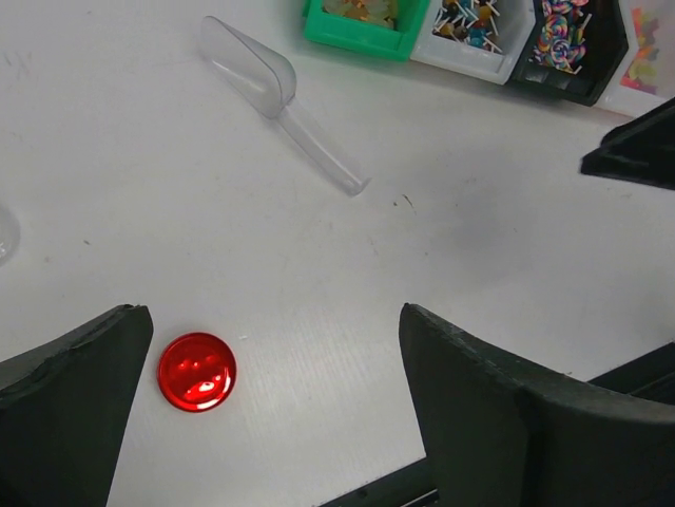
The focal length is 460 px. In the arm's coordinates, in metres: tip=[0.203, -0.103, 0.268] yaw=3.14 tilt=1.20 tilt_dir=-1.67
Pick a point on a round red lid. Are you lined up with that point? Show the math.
Round red lid: pixel (195, 370)
Going straight down, the gripper lands at: (205, 370)
Offset right in the picture ≈ -0.008 m
Offset up in the picture ≈ 0.000 m
Picture right, in the arm's axes = (cos(yaw), sin(yaw)) = (cos(3.14), sin(3.14)) = (-1.000, 0.002)
Picture up, in the arm's axes = (-sin(yaw), cos(yaw)) = (-0.002, -1.000)
Move = offset right × picture right + offset up × picture up = -0.008 × (-1.000, 0.002) + 0.000 × (-0.002, -1.000) = (0.008, 0.000) m
Target = tip + move = (0.203, -0.103) + (0.008, 0.000) = (0.211, -0.103) m
Length of the move = √(0.008² + 0.000²) = 0.008 m
Lined up (within 0.02 m)? 0.008 < 0.02, so yes
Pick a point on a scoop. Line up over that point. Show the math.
Scoop: pixel (257, 71)
Going straight down, the gripper lands at: (205, 370)
Offset right in the picture ≈ 0.042 m
Offset up in the picture ≈ 0.312 m
Picture right, in the arm's axes = (cos(yaw), sin(yaw)) = (cos(3.14), sin(3.14)) = (-1.000, 0.002)
Picture up, in the arm's axes = (-sin(yaw), cos(yaw)) = (-0.002, -1.000)
Move = offset right × picture right + offset up × picture up = 0.042 × (-1.000, 0.002) + 0.312 × (-0.002, -1.000) = (-0.043, -0.312) m
Target = tip + move = (0.203, -0.103) + (-0.043, -0.312) = (0.160, -0.415) m
Length of the move = √((-0.043)² + (-0.312)²) = 0.315 m
Lined up before moving (within 0.02 m)? 0.315 ≥ 0.02, so no
